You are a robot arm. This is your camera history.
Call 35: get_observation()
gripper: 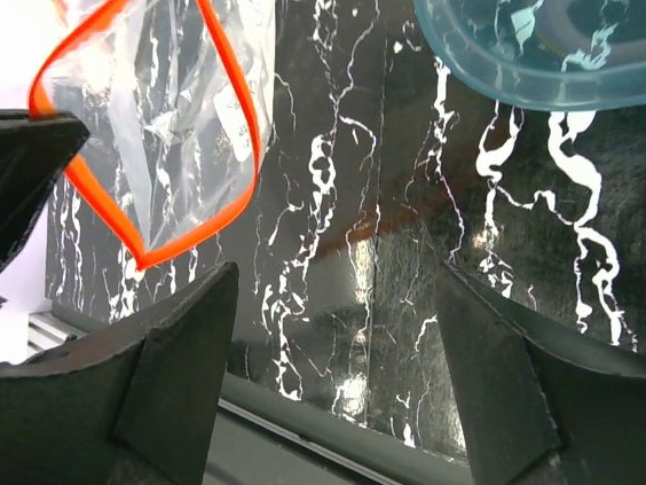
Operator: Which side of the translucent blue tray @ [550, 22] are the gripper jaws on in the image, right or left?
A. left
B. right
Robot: A
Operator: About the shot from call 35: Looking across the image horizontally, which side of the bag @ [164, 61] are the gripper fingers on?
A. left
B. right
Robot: B
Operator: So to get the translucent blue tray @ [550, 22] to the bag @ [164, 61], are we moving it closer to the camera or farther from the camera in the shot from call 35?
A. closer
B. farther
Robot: B
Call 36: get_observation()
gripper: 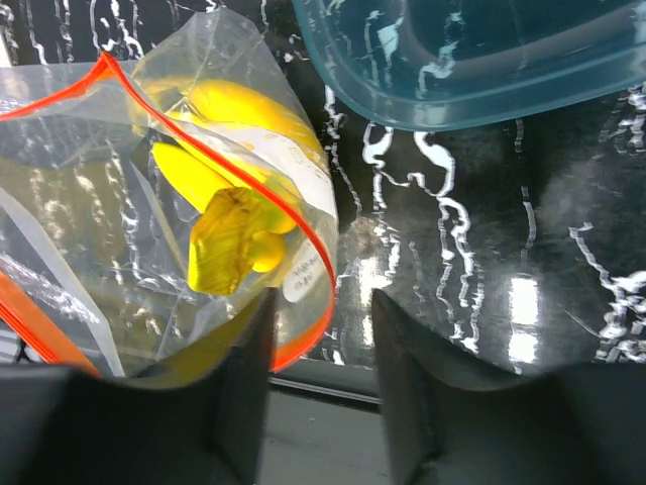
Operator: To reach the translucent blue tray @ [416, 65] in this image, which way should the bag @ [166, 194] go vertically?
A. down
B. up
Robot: B
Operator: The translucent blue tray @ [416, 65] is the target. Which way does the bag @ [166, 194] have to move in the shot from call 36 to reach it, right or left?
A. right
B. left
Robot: A
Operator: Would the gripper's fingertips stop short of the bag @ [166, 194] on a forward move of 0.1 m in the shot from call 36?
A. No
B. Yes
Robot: B
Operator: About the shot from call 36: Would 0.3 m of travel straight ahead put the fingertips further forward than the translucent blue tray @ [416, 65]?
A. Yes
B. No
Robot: A
